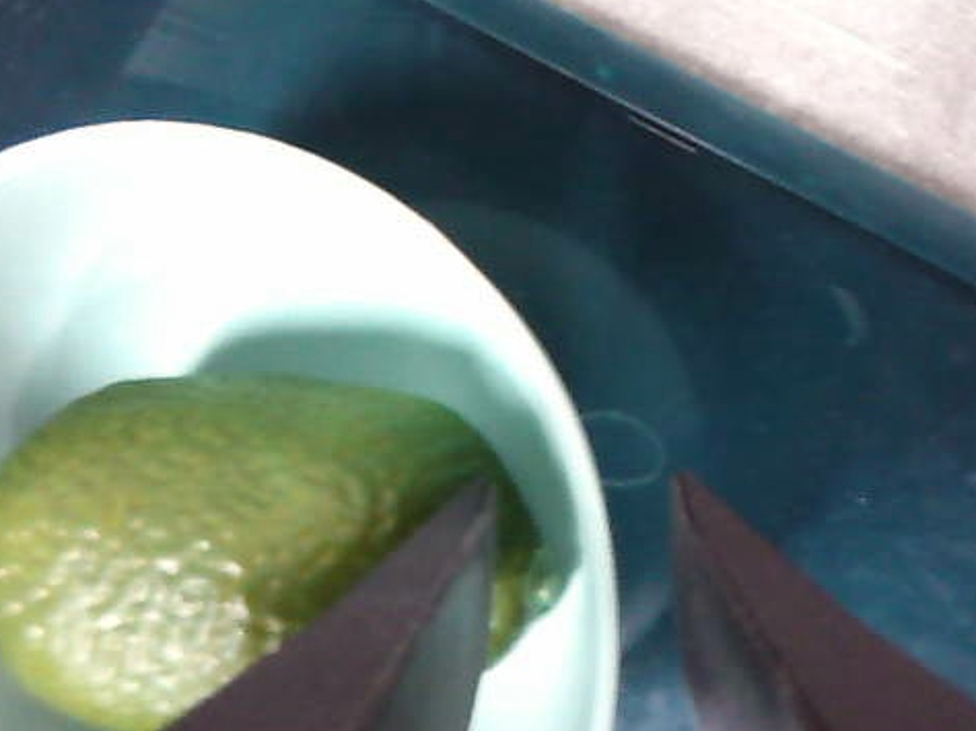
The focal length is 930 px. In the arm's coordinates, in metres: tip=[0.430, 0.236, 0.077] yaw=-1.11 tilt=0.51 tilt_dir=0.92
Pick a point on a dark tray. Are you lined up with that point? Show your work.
Dark tray: at (962, 427)
Spot straight below the gripper: (585, 508)
Error right in the image: about 0.052 m
Error up in the image: about 0.011 m
Image right, in the arm's axes = (cos(yaw), sin(yaw)) = (cos(-1.11), sin(-1.11)) = (0.445, -0.896)
Image up, in the arm's axes = (-sin(yaw), cos(yaw)) = (0.896, 0.445)
Move = error right * image right + error up * image up = 0.052 * (0.445, -0.896) + 0.011 * (0.896, 0.445) = (0.033, -0.042) m
New position = tip + move = (0.430, 0.236) + (0.033, -0.042) = (0.463, 0.194) m
Distance to move = sqrt(0.033^2 + (-0.042)^2) = 0.053 m
Lined up (within 0.02 m)? 0.053 >= 0.02, so no
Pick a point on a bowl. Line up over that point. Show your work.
Bowl: at (97, 256)
Spot straight below the gripper: (585, 508)
Error right in the image: about -0.069 m
Error up in the image: about 0.033 m
Image right, in the arm's axes = (cos(yaw), sin(yaw)) = (cos(-1.11), sin(-1.11)) = (0.445, -0.896)
Image up, in the arm's axes = (-sin(yaw), cos(yaw)) = (0.896, 0.445)
Move = error right * image right + error up * image up = -0.069 * (0.445, -0.896) + 0.033 * (0.896, 0.445) = (-0.001, 0.077) m
New position = tip + move = (0.430, 0.236) + (-0.001, 0.077) = (0.429, 0.313) m
Distance to move = sqrt((-0.001)^2 + 0.077^2) = 0.077 m
Lined up already (within 0.02 m)? 0.077 >= 0.02, so no
